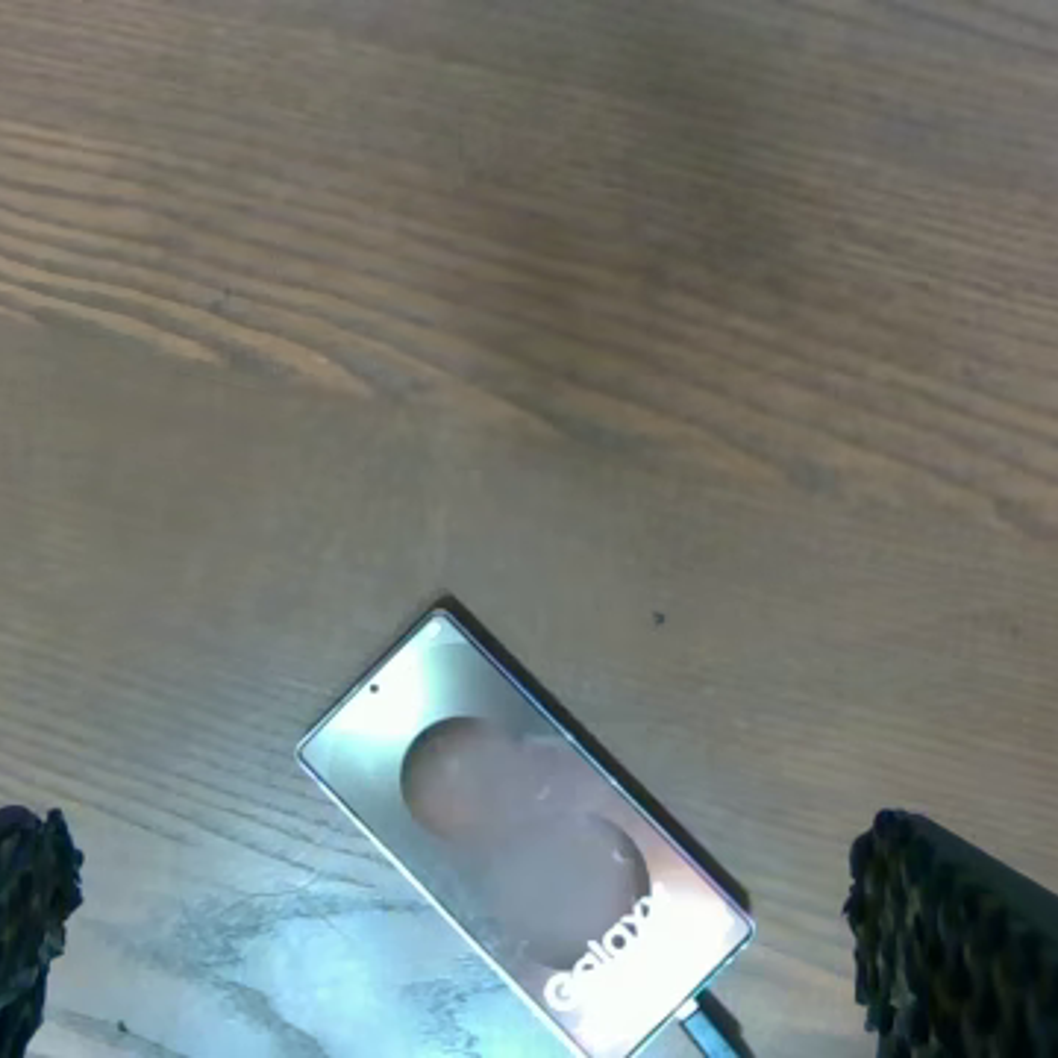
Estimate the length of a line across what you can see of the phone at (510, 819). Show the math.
True size: about 16.3 cm
Endpoints: (369, 671), (686, 1003)
Apparent size = sqrt((686 - 369)^2 + (1003 - 671)^2) = 459 px
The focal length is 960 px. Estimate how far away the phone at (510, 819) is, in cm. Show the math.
Distance = focal length * true size / apparent size = 960 * 16.3 / 459 = 34.1 cm
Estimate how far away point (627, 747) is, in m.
0.353
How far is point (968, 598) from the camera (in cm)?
35.6
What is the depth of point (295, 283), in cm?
37.4
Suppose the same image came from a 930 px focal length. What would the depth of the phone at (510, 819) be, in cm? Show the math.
Distance = focal length * true size / apparent size = 930 * 16.3 / 459 = 33.0 cm
